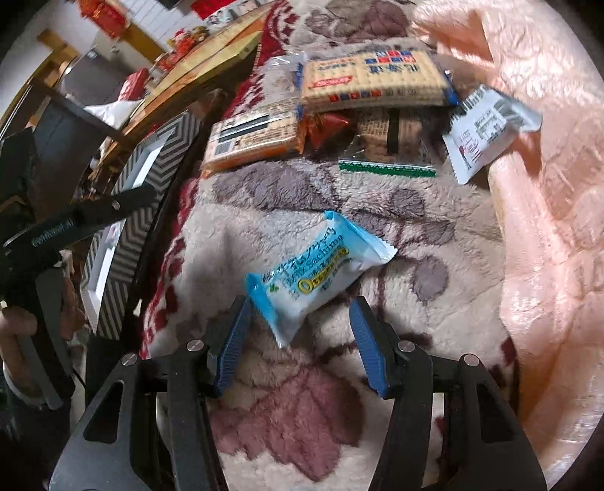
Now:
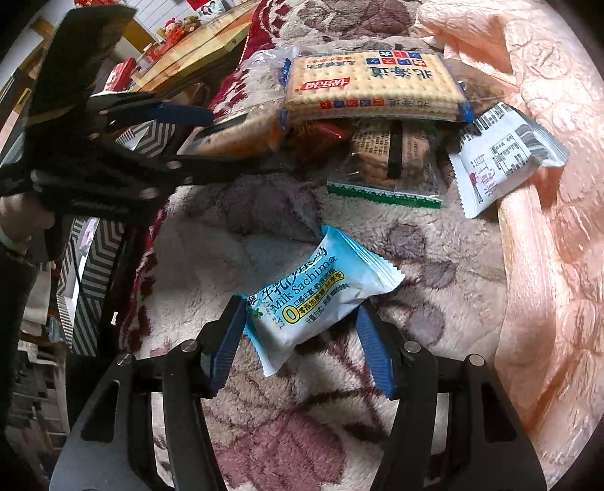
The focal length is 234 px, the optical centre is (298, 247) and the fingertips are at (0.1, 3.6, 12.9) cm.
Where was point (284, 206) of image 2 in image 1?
[303, 183]
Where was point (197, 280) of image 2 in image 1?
[225, 255]
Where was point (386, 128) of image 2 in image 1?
[386, 115]
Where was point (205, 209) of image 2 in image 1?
[234, 191]
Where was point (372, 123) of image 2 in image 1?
[373, 112]
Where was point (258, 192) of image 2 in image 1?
[280, 174]
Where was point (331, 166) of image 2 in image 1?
[341, 148]
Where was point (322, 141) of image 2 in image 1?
[332, 128]
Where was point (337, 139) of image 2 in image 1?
[345, 126]
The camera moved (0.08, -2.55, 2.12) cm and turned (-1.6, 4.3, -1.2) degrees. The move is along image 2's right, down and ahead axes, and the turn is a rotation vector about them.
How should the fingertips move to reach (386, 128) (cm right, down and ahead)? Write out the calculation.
Same point in image 1: (386, 115)
Lens distortion: too large to triangulate
Depth ≈ 12.2 cm
Right of the camera ≈ 5.4 cm
Down from the camera ≈ -7.3 cm
Offset = (right, down, depth) - fingertips = (5.4, -7.3, 12.2) - (0.1, 3.6, 12.9) = (5.3, -10.9, -0.7) cm
Between the fingers? no
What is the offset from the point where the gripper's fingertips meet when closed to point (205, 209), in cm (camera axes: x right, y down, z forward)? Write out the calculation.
Same point in image 1: (234, 191)
Lens distortion: small
Without the rotation = (234, 191) rotated by (1.6, -4.3, 1.2) degrees = (215, 181)
Disparity in y = 181 - 209 = -28 px
Pixels from centre = 181 - 247 = -66 px
Depth = (focal length × move down - pixels from centre × move ahead) / disparity = (234 × (-2.55) - (-66) × 2.12) / (-28) = (-596.7 - (-139.92)) / (-28) = -456.78 / (-28) = 16.3 cm
Right of the camera ≈ -6.9 cm
Down from the camera ≈ -2.9 cm
Offset = (right, down, depth) - fingertips = (-6.9, -2.9, 16.3) - (0.1, 3.6, 12.9) = (-7.0, -6.5, 3.4) cm
Between the fingers? no
